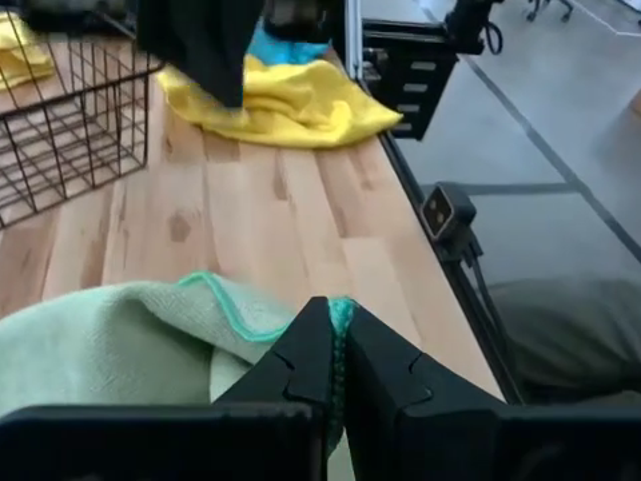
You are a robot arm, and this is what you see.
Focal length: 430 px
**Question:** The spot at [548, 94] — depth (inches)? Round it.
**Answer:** That's 111 inches.

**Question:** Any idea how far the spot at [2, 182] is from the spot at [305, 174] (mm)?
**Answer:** About 312 millimetres.

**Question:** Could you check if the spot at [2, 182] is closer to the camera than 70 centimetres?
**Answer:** yes

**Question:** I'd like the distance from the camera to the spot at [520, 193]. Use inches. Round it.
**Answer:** Depth: 81 inches.

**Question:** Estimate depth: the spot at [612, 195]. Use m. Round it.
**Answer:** Close to 2.16 metres.

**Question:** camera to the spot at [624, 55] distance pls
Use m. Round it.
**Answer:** Depth: 3.56 metres.

